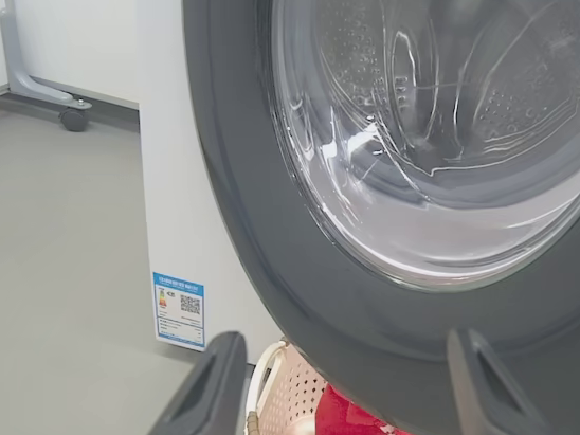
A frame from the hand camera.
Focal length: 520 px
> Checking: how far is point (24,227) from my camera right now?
Looks like 0.928 m.
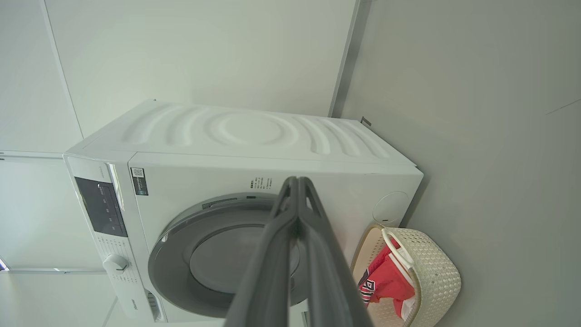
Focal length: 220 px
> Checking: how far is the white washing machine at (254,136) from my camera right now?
Looks like 0.504 m.
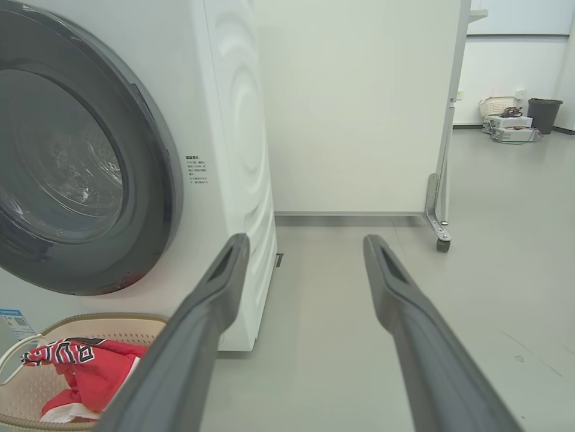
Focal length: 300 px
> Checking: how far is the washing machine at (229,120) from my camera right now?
Looks like 0.464 m.
